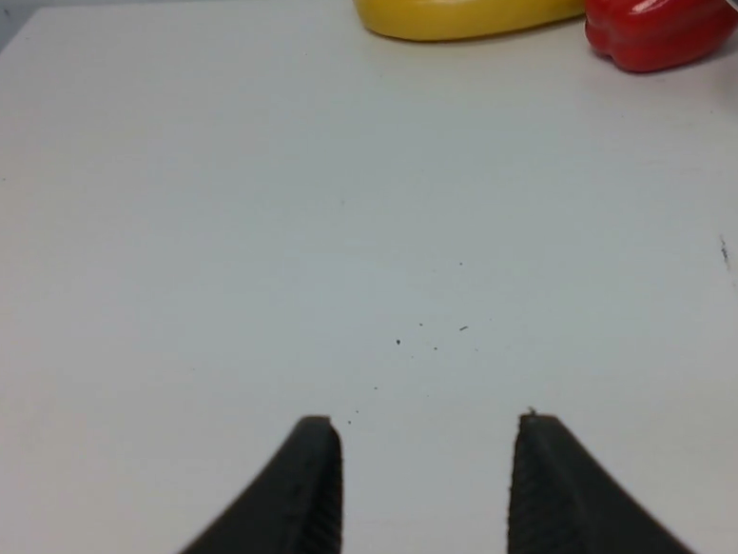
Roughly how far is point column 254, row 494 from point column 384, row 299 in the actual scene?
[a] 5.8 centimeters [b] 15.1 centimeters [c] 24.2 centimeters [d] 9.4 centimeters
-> [c] 24.2 centimeters
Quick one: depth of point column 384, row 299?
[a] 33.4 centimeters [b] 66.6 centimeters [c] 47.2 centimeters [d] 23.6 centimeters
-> [a] 33.4 centimeters
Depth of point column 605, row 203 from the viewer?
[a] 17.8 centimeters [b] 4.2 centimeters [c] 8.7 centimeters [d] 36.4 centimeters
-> [d] 36.4 centimeters
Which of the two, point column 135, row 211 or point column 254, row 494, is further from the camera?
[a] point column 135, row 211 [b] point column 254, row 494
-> [a] point column 135, row 211
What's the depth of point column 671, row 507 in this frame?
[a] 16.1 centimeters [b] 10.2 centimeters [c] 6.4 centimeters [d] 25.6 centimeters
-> [d] 25.6 centimeters
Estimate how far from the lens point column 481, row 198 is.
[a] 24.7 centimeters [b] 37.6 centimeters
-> [b] 37.6 centimeters
